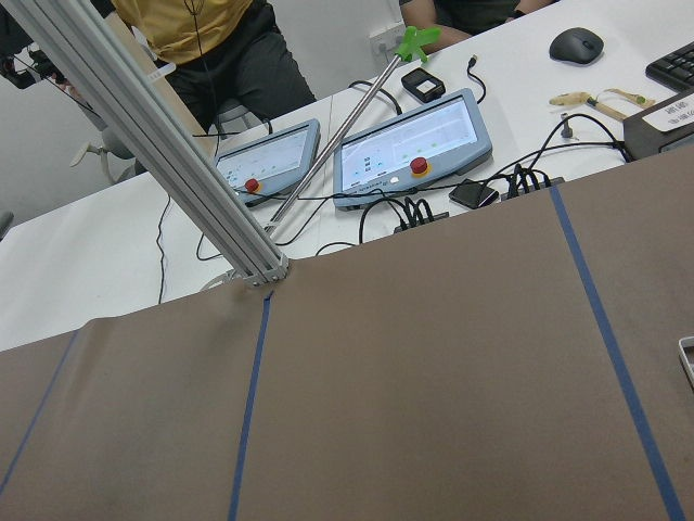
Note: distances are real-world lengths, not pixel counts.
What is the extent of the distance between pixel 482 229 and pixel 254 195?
582 mm

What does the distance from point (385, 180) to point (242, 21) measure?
95.3 centimetres

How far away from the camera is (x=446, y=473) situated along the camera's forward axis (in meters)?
0.452

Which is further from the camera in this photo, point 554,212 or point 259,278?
point 259,278

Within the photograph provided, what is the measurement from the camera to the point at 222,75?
155.1 centimetres

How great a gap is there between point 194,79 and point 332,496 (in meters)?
1.408

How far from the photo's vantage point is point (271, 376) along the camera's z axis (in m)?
0.614

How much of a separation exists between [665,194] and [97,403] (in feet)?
2.558

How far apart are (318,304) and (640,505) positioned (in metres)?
0.405

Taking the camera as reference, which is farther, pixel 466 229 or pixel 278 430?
pixel 466 229

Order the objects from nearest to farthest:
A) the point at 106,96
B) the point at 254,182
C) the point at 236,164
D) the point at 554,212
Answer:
the point at 106,96 < the point at 554,212 < the point at 254,182 < the point at 236,164

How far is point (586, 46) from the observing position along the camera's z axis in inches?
36.23

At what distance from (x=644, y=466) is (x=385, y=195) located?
58.2 centimetres

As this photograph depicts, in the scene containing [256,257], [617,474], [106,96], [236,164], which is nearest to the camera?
[617,474]

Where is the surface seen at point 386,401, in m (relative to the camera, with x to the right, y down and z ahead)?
(0.040, 0.149, 0.525)

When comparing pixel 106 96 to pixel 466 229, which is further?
pixel 466 229

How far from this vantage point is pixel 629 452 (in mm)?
402

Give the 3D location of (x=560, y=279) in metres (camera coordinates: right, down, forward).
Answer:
(0.224, 0.022, 0.531)

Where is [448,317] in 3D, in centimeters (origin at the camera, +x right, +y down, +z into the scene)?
(11.2, 6.5, 55.9)

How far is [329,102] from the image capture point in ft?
4.175

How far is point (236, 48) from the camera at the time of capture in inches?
59.93

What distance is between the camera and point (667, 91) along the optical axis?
789 millimetres

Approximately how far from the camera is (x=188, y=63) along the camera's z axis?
61.07 inches
